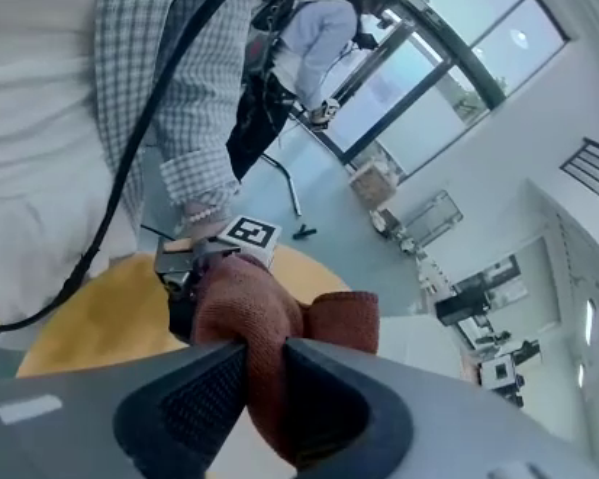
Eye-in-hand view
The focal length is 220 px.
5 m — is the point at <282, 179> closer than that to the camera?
yes

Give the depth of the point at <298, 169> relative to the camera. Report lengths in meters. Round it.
2.57 m

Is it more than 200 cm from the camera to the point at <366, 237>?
yes

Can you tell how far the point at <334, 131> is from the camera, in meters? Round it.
3.42 m

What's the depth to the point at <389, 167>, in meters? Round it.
3.34 m

